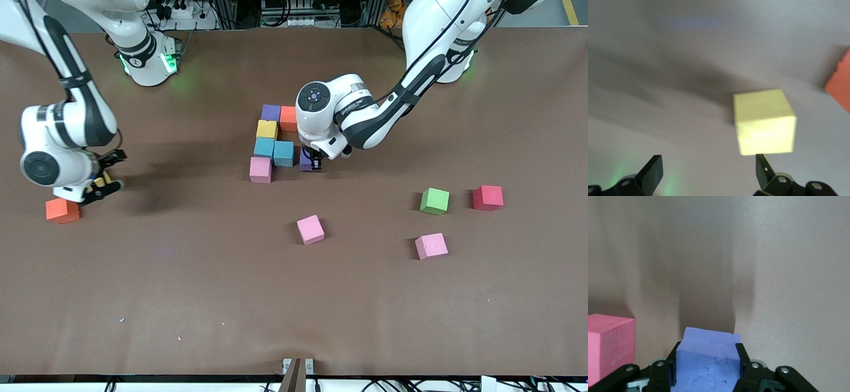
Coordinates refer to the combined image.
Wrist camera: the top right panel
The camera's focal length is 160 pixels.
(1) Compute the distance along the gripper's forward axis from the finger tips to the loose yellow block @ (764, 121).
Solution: About 1.0 cm.
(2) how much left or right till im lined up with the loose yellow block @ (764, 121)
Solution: I'd say 5.8 cm right.
